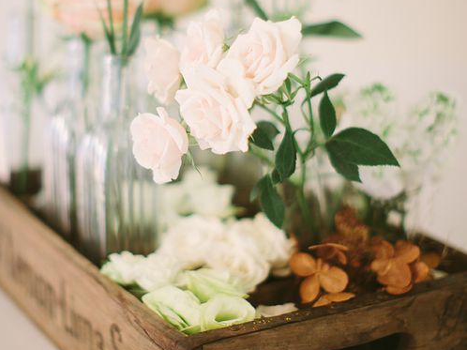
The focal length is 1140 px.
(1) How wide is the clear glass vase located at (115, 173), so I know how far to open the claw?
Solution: Somewhere near 2.6 inches.
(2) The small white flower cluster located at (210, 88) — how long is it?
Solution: Maybe 6.1 inches.
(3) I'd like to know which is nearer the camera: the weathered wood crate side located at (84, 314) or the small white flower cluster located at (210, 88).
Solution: That would be the small white flower cluster.
